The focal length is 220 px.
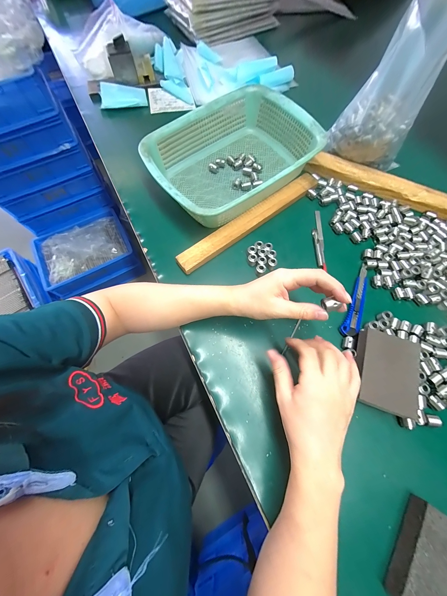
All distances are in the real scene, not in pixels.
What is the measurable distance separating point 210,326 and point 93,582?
261 millimetres

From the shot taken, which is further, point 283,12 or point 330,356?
point 283,12

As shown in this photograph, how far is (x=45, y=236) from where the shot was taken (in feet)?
3.449

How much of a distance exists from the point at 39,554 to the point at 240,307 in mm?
247

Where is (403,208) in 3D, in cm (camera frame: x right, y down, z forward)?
(34.4, -17.0, 42.8)

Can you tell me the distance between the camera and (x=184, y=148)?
45.4 centimetres

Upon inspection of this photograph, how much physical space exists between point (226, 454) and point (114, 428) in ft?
2.846

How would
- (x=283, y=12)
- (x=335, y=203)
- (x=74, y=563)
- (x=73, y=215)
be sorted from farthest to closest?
(x=73, y=215) > (x=283, y=12) > (x=335, y=203) > (x=74, y=563)

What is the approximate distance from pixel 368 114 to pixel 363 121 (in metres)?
0.014

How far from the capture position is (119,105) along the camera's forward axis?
53.6cm

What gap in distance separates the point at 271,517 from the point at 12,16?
4.243 feet

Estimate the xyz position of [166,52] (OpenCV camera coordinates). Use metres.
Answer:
(-0.147, -0.633, 0.578)

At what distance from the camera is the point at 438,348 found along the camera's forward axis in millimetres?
333

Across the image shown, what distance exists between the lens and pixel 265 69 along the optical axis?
21.72 inches

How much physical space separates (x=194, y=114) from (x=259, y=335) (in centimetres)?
43.0

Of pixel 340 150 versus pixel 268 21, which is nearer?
pixel 340 150

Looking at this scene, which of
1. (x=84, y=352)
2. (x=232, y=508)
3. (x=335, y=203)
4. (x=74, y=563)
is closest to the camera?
(x=74, y=563)

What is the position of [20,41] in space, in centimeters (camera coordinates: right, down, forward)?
(-56.8, -71.9, 62.8)

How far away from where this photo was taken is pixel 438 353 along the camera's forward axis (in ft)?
1.085

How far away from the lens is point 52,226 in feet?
3.417

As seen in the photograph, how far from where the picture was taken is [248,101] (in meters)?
0.453

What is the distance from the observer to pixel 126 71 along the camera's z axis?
54.5 centimetres

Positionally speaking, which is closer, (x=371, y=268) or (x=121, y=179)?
(x=371, y=268)
